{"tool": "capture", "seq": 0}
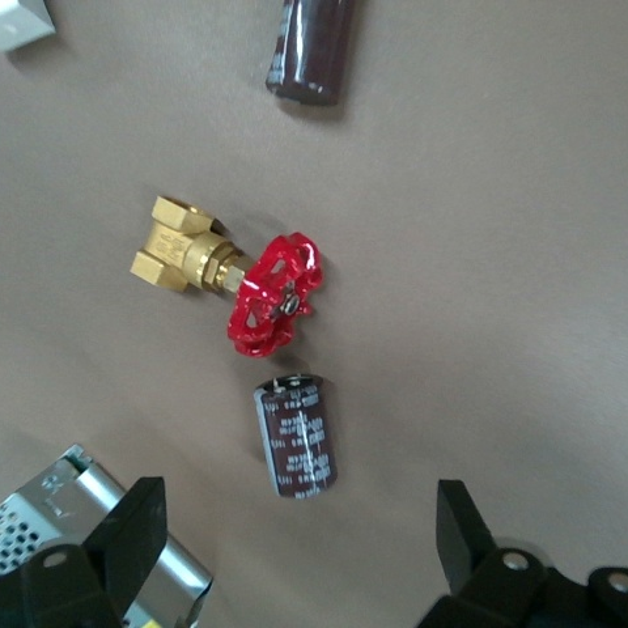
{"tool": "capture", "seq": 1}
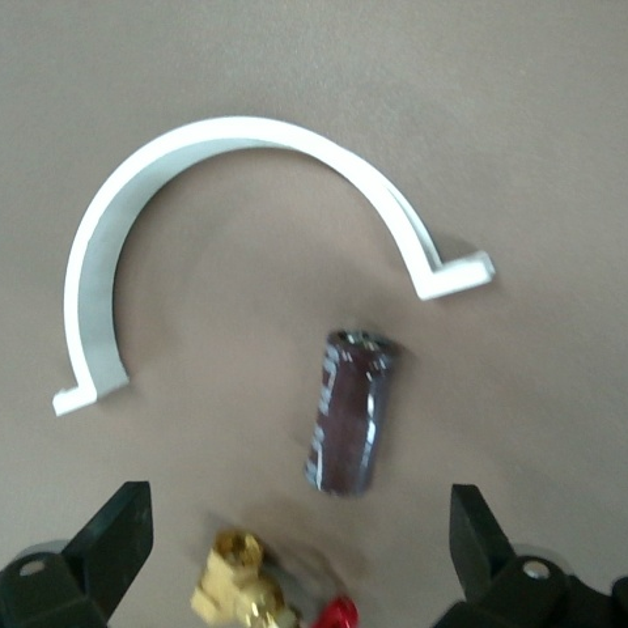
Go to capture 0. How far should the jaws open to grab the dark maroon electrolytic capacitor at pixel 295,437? 1.1 inches
